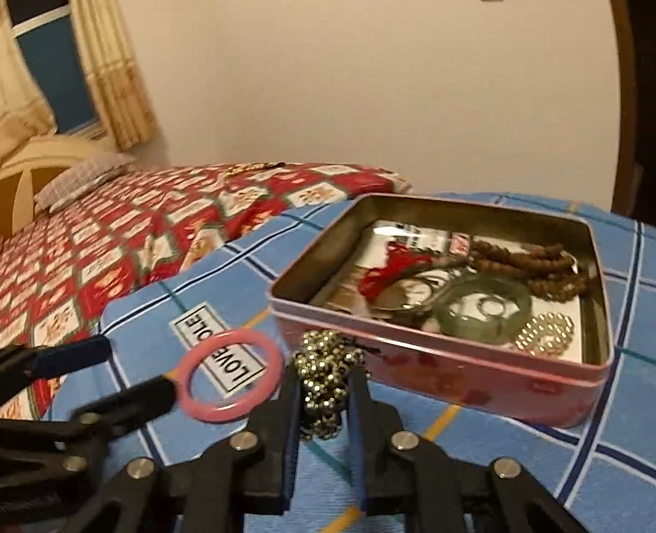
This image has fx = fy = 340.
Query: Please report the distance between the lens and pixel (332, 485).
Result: It's 0.14 m away.
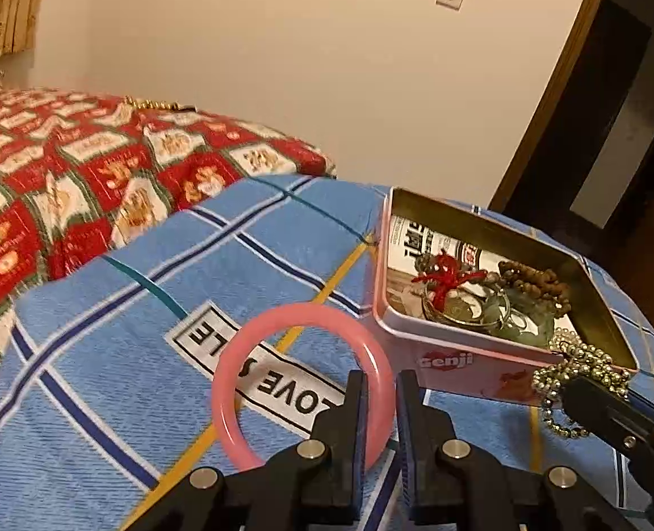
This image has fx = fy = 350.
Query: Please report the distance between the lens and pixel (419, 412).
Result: It's 0.09 m away.
